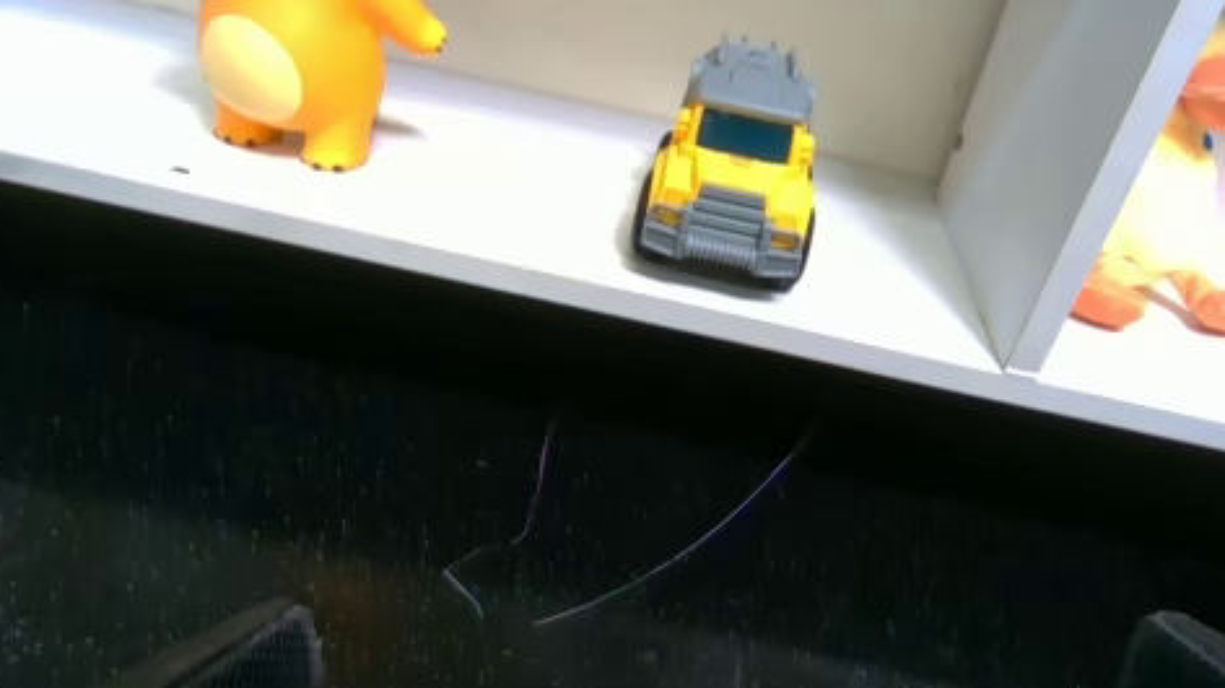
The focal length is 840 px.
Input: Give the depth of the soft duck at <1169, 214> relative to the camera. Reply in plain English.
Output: About 13 inches from the camera.
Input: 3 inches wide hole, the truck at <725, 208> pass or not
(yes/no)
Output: Yes.
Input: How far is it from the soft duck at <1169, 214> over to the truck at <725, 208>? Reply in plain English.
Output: It's about 8 inches.
